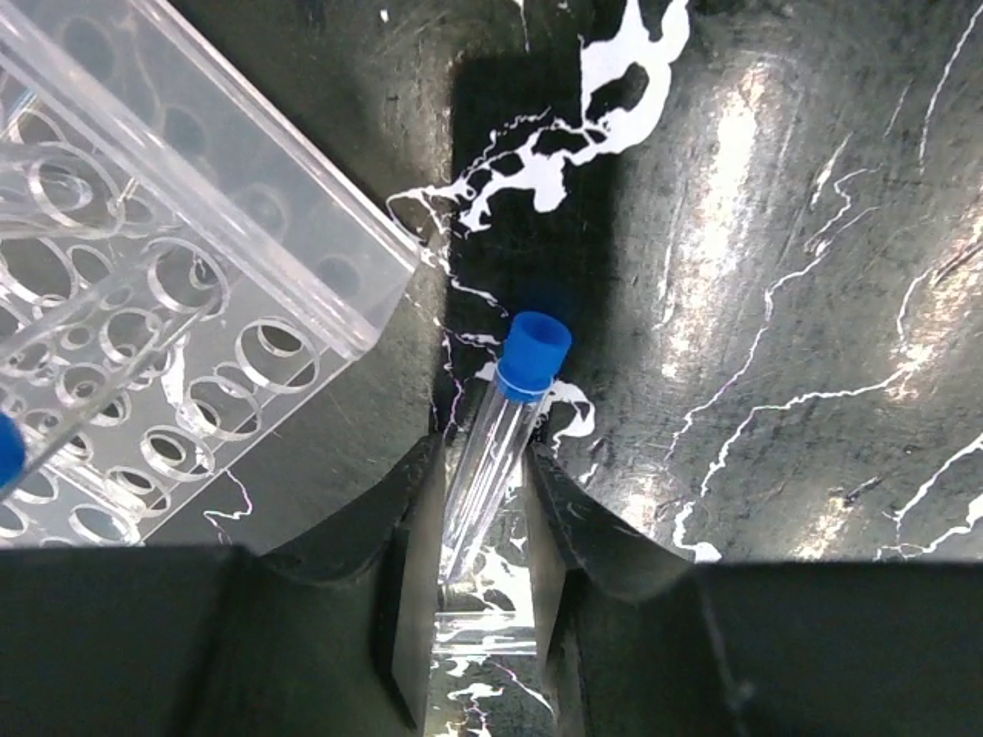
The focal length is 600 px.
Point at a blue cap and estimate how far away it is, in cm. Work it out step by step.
Pixel: (538, 344)
Edge pixels: (517, 399), (548, 316)
Size in the image = sqrt((548 - 517)**2 + (399 - 316)**2) = 89 px
Actual size ~ 1.9 cm
Distance = focal length * actual size / size in the image = 600 * 1.9 / 89 = 12.8 cm
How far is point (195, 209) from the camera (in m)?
0.09
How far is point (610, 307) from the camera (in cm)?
12.4
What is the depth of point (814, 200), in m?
0.11
